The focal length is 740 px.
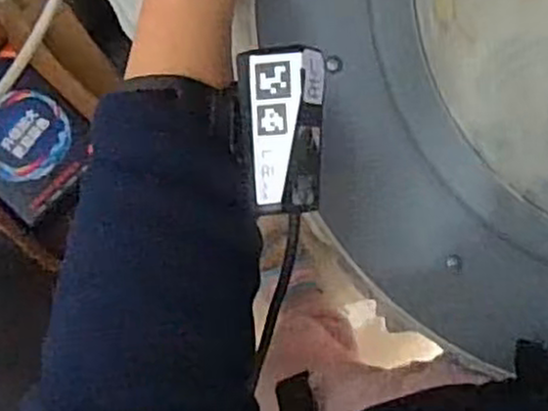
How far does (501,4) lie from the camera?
44.8 cm

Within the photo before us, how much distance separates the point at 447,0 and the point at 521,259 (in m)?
0.161

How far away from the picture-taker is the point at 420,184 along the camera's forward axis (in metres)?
0.424

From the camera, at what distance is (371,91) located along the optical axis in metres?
0.418

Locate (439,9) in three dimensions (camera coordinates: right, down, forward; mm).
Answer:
(100, -119, 445)

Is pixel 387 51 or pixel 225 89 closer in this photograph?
pixel 225 89

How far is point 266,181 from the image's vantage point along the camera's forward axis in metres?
0.305

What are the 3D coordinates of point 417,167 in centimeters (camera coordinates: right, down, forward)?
(8.2, -2.2, 42.3)

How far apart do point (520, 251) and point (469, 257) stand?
0.030 m

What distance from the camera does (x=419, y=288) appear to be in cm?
42.6

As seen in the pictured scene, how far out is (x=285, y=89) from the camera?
30.3 cm

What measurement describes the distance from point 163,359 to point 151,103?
0.354 ft

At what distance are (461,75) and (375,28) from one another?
0.239 feet

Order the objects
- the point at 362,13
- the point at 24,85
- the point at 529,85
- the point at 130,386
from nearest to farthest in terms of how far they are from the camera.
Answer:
the point at 130,386 → the point at 362,13 → the point at 529,85 → the point at 24,85

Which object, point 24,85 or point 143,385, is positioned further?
point 24,85

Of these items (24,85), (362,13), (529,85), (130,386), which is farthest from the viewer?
(24,85)

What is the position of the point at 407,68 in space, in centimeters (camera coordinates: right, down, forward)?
(7.6, -7.7, 41.7)

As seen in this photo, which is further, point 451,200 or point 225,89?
point 451,200

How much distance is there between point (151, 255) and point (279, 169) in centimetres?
6.6

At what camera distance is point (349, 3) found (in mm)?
416

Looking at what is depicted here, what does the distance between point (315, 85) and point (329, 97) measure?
11.2 cm

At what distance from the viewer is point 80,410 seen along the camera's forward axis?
28.7 cm

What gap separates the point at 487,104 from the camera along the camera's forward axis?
1.501 feet
